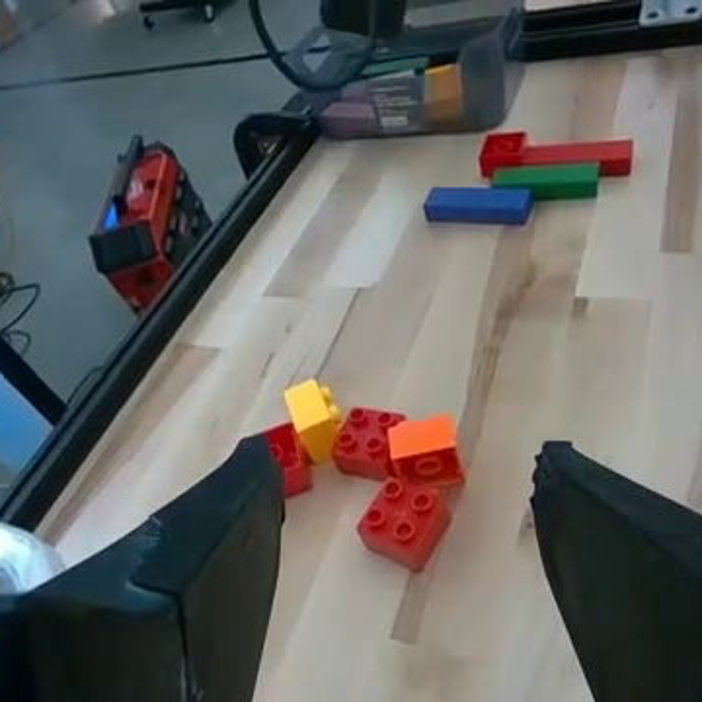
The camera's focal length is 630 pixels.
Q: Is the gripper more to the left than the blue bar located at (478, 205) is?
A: Yes
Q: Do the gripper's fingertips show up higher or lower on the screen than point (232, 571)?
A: Higher
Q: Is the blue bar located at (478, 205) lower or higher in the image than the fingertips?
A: Higher
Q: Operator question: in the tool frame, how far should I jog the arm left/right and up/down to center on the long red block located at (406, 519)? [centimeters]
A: 1.4 centimeters right and 11.6 centimeters down
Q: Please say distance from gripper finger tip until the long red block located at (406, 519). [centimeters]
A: ~19.3 centimeters
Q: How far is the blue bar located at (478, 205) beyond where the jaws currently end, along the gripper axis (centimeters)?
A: ~36.2 centimeters
